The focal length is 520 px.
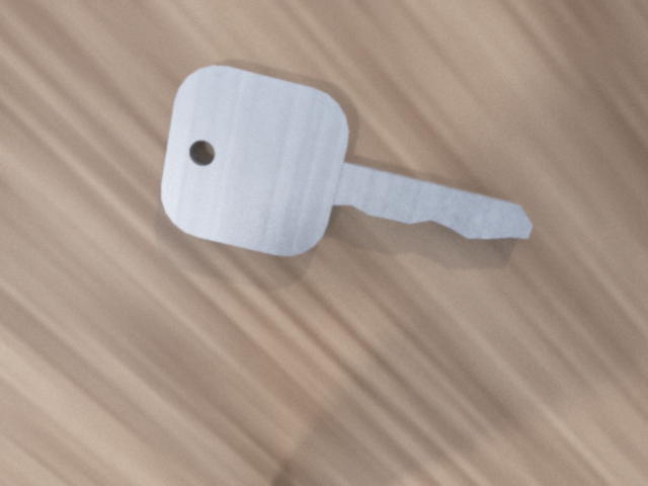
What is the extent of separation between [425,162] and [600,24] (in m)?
0.032

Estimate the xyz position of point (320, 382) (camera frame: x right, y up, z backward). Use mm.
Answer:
(-1, -25, -95)

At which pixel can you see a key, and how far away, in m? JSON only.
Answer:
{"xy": [294, 170], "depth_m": 0.080}

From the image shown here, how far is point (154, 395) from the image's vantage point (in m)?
0.096

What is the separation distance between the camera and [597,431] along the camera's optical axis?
9.7cm

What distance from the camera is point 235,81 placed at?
0.252 ft

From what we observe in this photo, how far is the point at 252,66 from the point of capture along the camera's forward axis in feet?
0.261

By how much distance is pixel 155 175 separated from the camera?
0.085 meters

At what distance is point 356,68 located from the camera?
0.080m

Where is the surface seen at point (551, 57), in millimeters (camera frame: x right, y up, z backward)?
(35, 28, -79)

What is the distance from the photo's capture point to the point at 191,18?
3.07 inches

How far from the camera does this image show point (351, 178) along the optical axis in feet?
0.266
